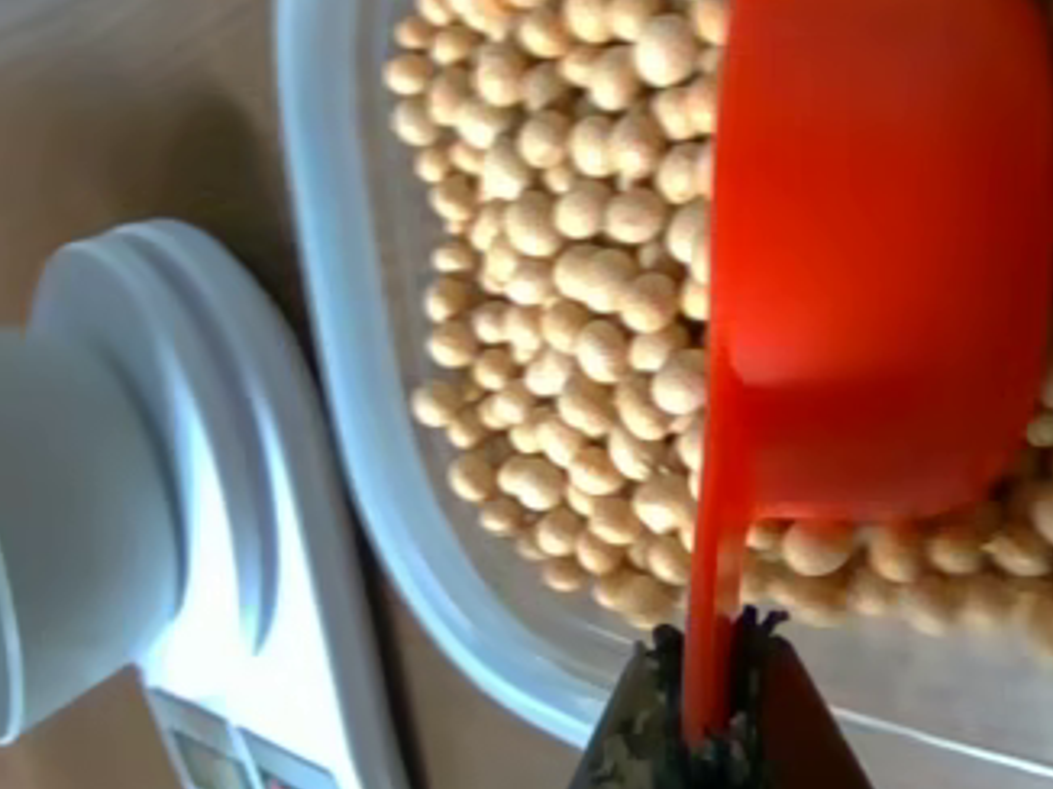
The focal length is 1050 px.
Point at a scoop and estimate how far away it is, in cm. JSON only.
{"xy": [889, 69], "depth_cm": 9.0}
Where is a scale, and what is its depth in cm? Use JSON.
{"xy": [150, 308], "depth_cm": 27.8}
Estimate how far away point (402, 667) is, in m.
0.298
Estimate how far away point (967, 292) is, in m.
0.090
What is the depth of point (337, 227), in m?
0.140
